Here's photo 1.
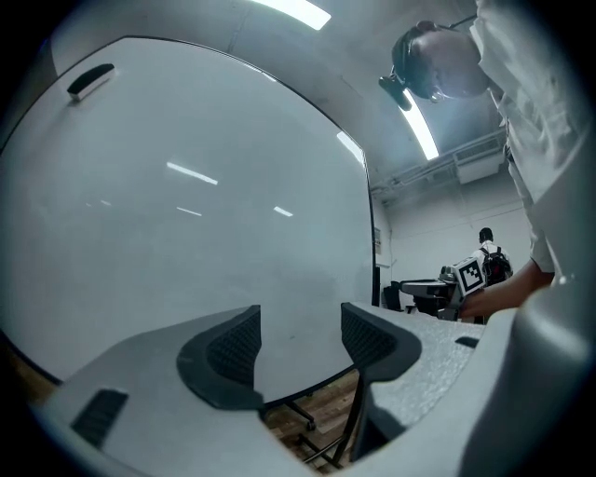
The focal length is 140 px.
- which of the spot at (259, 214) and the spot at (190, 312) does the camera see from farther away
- the spot at (259, 214)
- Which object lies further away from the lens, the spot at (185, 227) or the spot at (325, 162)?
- the spot at (325, 162)
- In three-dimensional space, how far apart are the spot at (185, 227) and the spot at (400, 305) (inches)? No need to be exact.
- around 149 in
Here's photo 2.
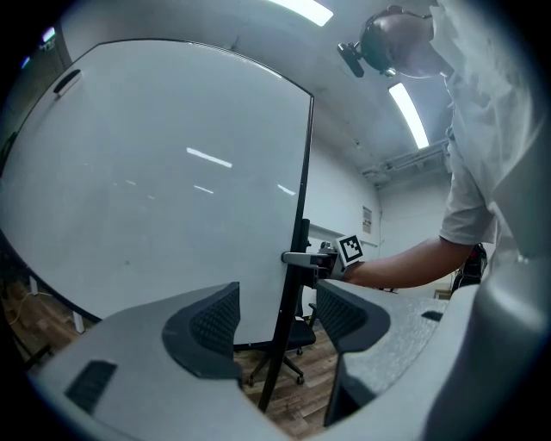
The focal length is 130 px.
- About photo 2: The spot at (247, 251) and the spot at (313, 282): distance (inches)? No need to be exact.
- around 7 in
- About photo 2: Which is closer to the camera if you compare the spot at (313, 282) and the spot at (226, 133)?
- the spot at (226, 133)
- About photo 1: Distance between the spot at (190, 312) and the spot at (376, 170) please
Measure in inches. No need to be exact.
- around 131 in
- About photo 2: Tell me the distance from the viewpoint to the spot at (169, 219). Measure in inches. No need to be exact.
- around 8 in
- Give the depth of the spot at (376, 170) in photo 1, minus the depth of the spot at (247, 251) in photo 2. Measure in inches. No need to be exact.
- 90 in
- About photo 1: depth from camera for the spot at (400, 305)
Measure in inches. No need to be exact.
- around 103 in
